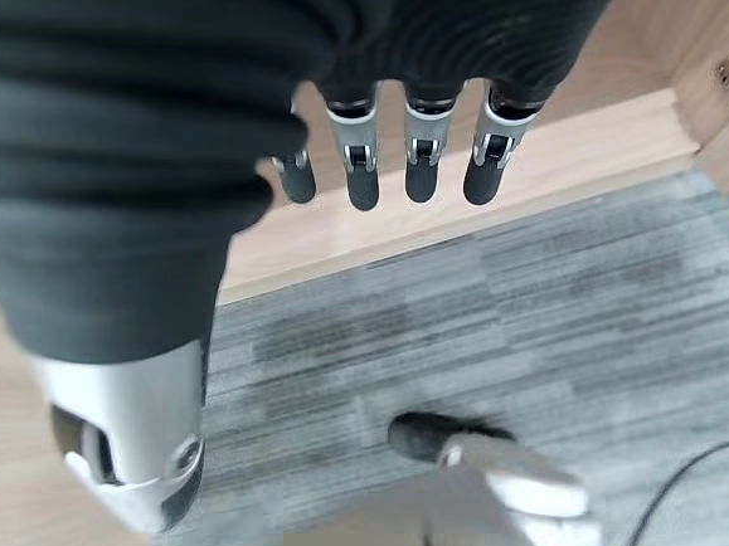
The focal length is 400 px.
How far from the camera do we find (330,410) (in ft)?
2.053

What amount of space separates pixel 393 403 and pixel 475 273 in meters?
0.245

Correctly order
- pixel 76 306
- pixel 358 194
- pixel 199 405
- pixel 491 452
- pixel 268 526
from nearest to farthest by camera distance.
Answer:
pixel 76 306, pixel 199 405, pixel 358 194, pixel 491 452, pixel 268 526

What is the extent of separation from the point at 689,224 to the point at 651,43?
0.915 ft

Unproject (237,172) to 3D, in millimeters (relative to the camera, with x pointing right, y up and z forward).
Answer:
(-20, 15, 61)

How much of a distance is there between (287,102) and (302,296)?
630mm

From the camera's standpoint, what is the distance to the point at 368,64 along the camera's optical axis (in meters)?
0.082

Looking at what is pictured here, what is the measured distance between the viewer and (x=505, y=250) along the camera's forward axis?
25.79 inches

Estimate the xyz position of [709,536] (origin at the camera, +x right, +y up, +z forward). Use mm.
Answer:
(447, -342, 512)

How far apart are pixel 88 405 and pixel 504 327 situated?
62.0 cm

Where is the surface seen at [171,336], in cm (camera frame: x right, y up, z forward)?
(-3.3, -1.1, 6.5)

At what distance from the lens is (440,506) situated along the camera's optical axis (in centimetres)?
22.7

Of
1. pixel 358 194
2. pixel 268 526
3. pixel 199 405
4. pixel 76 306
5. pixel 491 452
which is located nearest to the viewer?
pixel 76 306

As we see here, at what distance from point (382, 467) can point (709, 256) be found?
576mm

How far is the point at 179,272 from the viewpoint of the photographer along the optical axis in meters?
0.060

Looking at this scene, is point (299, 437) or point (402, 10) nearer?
point (402, 10)

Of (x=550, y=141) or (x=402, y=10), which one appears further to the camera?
(x=550, y=141)

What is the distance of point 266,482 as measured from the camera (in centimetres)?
61.0

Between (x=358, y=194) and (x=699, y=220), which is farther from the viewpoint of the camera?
(x=699, y=220)

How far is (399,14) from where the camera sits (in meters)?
0.068

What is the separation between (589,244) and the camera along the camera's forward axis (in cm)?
63.8

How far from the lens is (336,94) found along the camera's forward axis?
109mm

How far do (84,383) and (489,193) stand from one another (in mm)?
164
